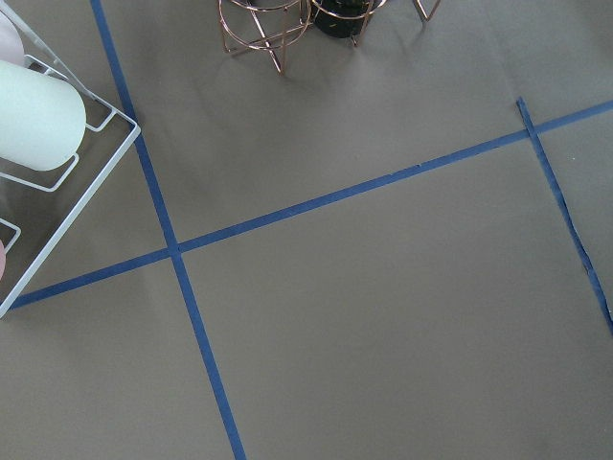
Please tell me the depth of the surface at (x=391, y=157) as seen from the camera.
18.5 in
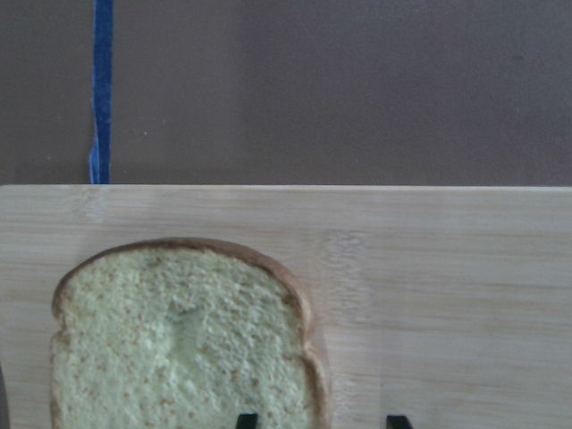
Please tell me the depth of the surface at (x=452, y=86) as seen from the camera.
6.7 in
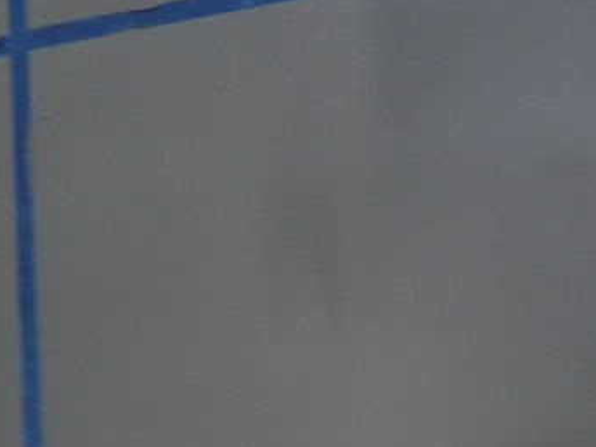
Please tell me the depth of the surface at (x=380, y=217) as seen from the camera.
13.2 in
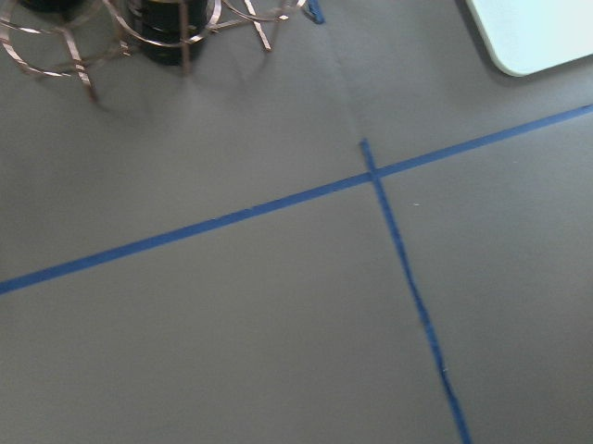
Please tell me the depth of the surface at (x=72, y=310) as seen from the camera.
14.3 in
